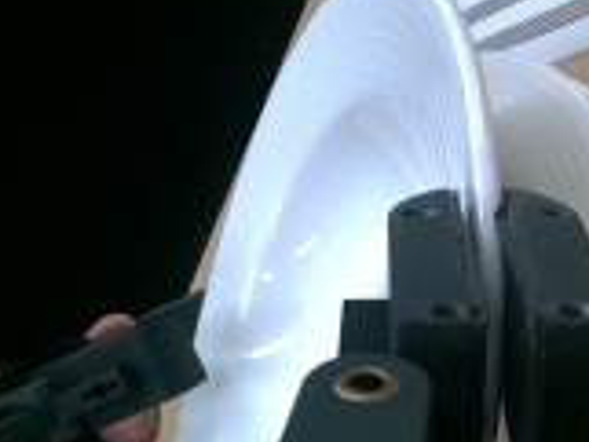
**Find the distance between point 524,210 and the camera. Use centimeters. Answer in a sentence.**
Point 524,210 sits 9.9 centimeters from the camera.

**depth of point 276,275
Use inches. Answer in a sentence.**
Point 276,275 lies at roughly 10.2 inches from the camera.

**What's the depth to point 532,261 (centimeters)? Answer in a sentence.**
The range from the camera to point 532,261 is 8.4 centimeters.

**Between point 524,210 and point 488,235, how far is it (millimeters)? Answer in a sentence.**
The distance of point 488,235 from point 524,210 is about 6 millimeters.

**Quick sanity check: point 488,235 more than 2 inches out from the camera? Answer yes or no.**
Yes.

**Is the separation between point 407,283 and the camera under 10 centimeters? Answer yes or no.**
Yes.

